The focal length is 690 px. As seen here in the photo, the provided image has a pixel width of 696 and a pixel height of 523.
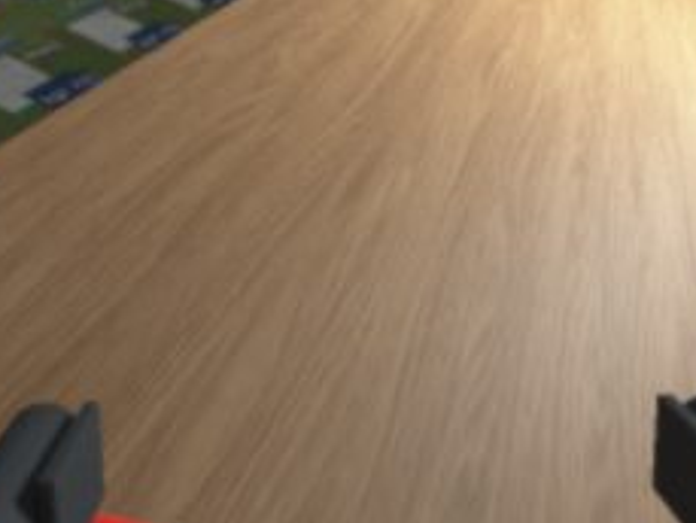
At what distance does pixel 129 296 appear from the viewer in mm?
213

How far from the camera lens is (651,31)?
1.838 feet

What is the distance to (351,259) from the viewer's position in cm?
25.6

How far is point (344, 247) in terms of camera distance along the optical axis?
260 millimetres

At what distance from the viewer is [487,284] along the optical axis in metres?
0.270

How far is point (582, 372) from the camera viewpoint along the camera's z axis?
25.3 cm

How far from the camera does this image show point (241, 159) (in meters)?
0.277
